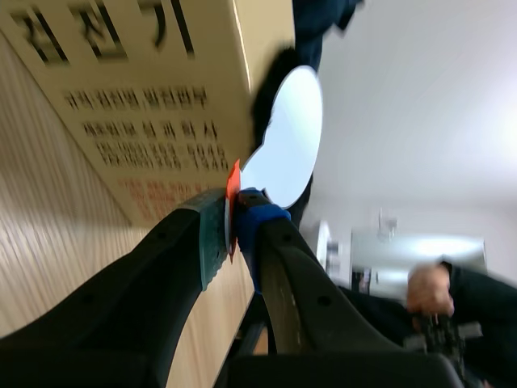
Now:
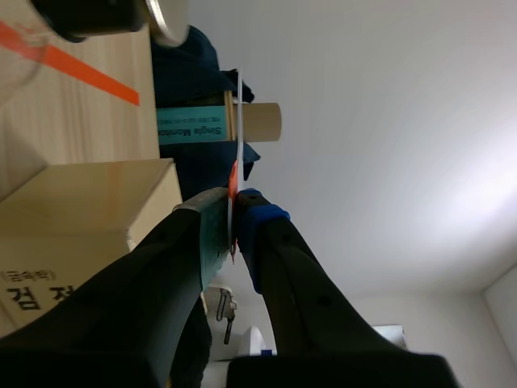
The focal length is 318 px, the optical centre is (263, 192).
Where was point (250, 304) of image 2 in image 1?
[321, 200]
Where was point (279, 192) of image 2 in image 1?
[372, 76]
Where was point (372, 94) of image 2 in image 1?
out of view
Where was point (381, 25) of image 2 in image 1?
out of view
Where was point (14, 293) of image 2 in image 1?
[25, 25]
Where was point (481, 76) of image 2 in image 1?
out of view
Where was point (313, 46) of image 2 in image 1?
out of view
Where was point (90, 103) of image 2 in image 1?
out of view
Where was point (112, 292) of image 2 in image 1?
on the gripper
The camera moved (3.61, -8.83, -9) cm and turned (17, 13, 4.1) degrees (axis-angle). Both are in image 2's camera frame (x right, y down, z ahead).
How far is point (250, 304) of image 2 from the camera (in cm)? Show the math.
Match in image 1: (321, 200)
Lens distortion: small
Corrected for the turn = (321, 200) rotated by (-17, -13, -4.1) degrees = (253, 296)
Shift in y = 296 - 304 = -8 px, too small to triangulate
Depth by eye ≈ 258.8 cm
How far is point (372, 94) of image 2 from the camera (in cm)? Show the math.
Match in image 1: out of view, so can't triangulate
Depth by eye ≈ 108.5 cm
